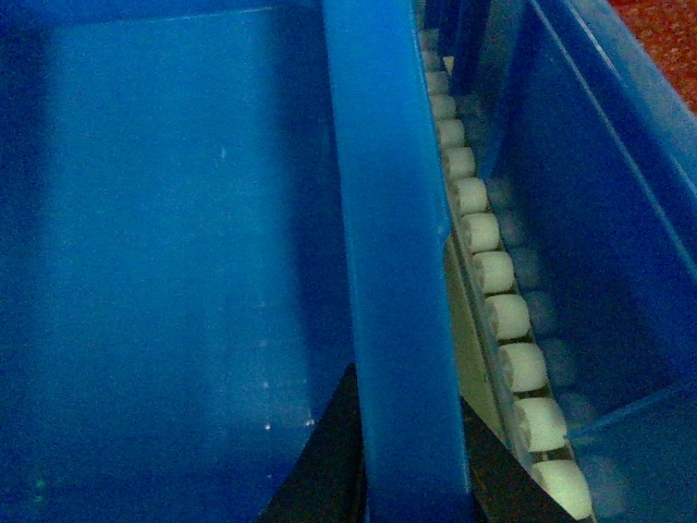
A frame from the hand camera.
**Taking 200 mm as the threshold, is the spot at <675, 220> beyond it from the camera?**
no

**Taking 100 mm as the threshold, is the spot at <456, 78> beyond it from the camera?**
yes

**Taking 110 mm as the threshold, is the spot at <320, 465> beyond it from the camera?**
no

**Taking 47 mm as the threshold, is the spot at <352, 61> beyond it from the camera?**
yes

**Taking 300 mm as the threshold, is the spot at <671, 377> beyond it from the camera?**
no

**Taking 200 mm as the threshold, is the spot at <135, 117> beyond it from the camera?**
yes

